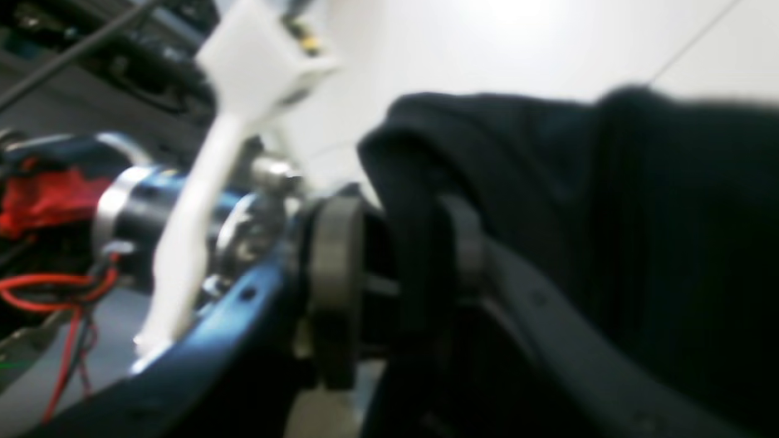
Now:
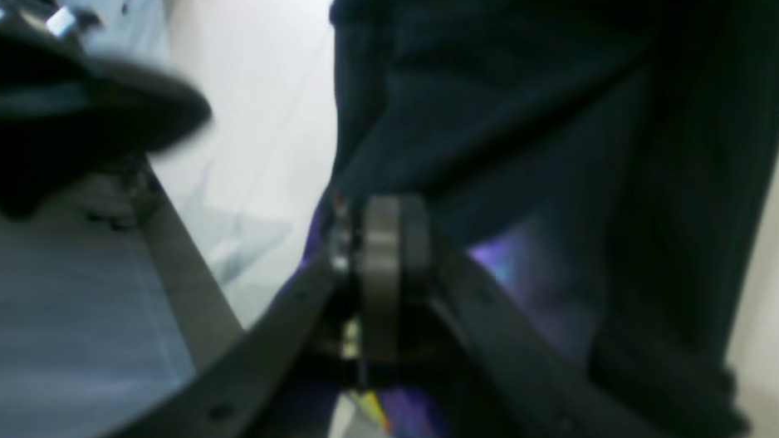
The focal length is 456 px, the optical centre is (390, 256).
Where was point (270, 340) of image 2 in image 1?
on the gripper
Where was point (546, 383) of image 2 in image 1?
on the gripper
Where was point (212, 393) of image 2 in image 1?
on the gripper
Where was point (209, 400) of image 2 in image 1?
on the gripper
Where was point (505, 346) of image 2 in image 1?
on the gripper
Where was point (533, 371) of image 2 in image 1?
on the gripper
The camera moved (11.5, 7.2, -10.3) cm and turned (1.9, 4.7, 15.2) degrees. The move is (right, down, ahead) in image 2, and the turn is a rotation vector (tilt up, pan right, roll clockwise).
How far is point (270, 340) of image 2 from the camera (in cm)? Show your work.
Match in image 1: it moves with the camera, so can't triangulate
Estimated depth ≈ 7.2 cm
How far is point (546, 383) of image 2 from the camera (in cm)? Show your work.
Match in image 1: it moves with the camera, so can't triangulate
Estimated depth ≈ 6.4 cm
